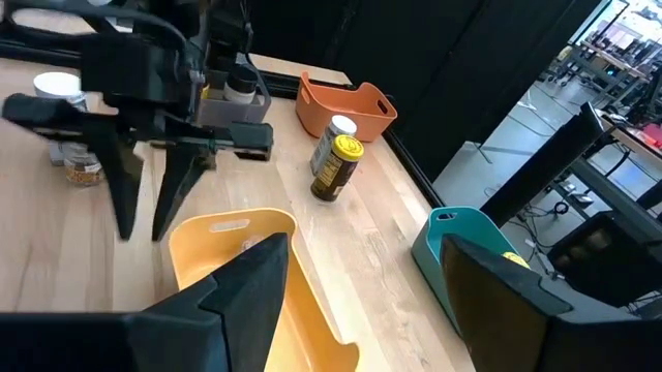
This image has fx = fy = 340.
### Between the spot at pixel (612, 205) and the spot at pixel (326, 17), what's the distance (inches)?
About 84.3 in, straight-line.

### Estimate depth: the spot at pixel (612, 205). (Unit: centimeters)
It's about 213.0 cm away.

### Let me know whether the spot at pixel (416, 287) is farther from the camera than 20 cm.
yes

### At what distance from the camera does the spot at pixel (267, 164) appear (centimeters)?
56.9 cm or so.

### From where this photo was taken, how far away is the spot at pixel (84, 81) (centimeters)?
Approximately 19.7 cm.

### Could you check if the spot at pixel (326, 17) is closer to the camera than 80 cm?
no

